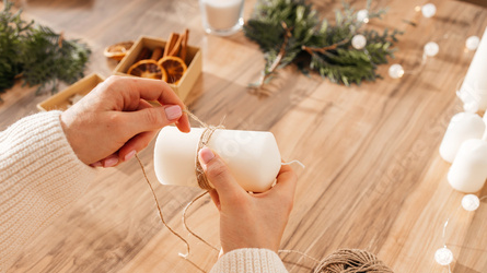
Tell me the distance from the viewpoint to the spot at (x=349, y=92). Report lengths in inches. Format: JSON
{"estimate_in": 38.0}
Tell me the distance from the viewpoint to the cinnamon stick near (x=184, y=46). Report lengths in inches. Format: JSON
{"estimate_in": 37.4}
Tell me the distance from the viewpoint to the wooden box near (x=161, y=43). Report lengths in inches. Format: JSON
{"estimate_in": 38.2}
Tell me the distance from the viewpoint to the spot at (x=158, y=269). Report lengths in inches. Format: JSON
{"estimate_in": 30.6}
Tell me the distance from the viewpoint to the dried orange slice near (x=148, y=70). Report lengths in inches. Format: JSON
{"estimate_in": 37.0}
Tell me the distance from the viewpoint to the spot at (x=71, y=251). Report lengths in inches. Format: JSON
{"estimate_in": 31.1}
